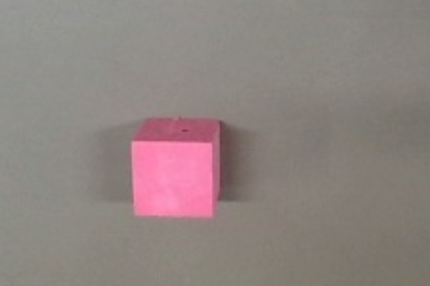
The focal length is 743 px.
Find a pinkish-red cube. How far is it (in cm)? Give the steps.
Pixel: (174, 168)
Endpoints: (174, 215), (177, 118)
Apparent size = √((177 − 174)² + (215 − 118)²) = 97 px
Real size ≈ 7.6 cm
Distance = focal length × real size ÷ apparent size = 743 × 7.6 ÷ 97 = 58.2 cm
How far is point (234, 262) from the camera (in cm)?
62.2
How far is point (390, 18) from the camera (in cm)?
57.5
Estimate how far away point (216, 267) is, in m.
0.624
